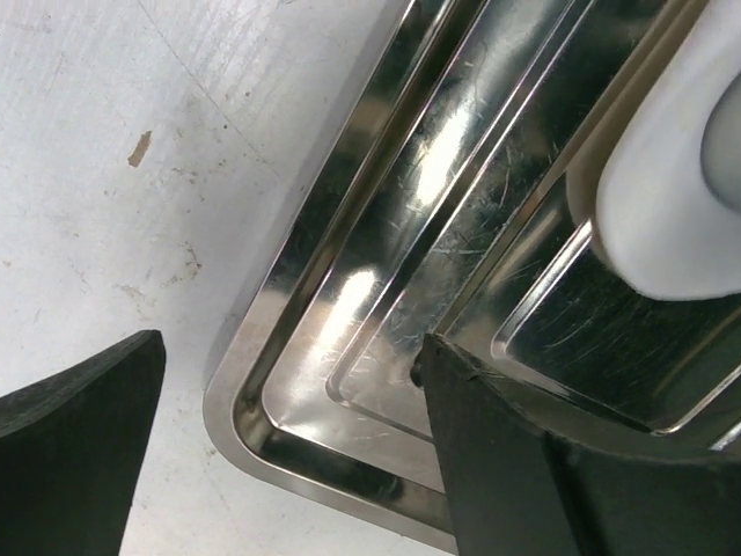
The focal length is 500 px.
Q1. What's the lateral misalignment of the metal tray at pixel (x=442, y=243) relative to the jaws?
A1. Right 4.9 cm.

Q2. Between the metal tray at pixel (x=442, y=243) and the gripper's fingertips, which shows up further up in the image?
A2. The metal tray at pixel (x=442, y=243).

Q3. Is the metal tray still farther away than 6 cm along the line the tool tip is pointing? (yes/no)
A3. No.

